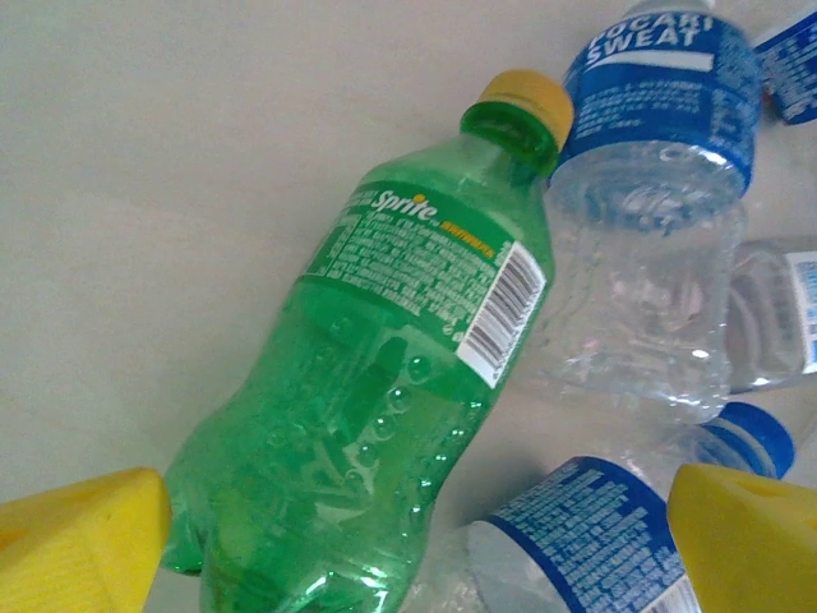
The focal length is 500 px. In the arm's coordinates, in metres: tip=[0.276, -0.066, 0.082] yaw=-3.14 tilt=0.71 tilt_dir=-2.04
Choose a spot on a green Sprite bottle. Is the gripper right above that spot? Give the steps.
Green Sprite bottle: at (383, 370)
Going straight down, the gripper lands at: (398, 483)
Error right in the picture ≈ -0.004 m
Error up in the picture ≈ 0.023 m
Picture right, in the arm's axes = (cos(yaw), sin(yaw)) = (cos(-3.14), sin(-3.14)) = (-1.000, -0.002)
Picture up, in the arm's axes = (-sin(yaw), cos(yaw)) = (0.002, -1.000)
Move = error right * picture right + error up * picture up = -0.004 * (-1.000, -0.002) + 0.023 * (0.002, -1.000) = (0.004, -0.023) m
Goal = tip + move = (0.276, -0.066) + (0.004, -0.023) = (0.280, -0.089) m
Distance to move = sqrt(0.004^2 + (-0.023)^2) = 0.023 m
Lined up (within 0.02 m)? 0.023 >= 0.02, so no
